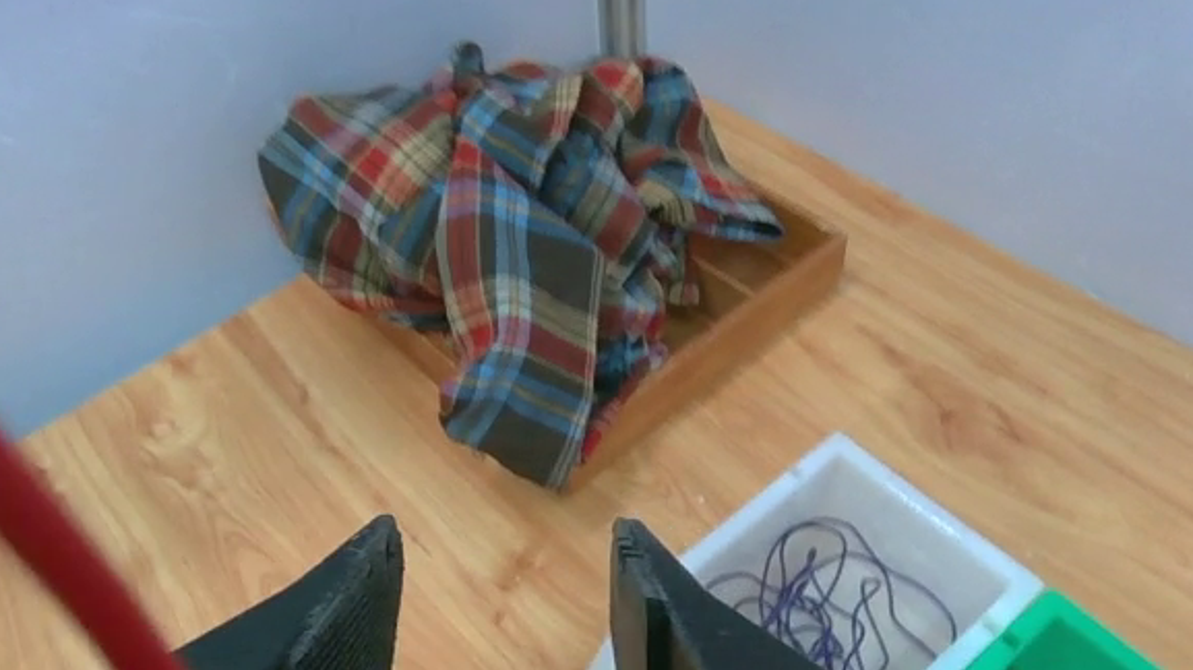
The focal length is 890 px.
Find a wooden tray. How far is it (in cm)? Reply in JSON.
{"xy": [782, 276], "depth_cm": 57.2}
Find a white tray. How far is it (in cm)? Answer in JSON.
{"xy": [937, 522], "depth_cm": 42.1}
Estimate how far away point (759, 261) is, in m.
0.601
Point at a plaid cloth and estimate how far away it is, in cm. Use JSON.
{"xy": [524, 247], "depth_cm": 49.0}
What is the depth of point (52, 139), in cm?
57.2
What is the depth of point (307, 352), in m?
0.647
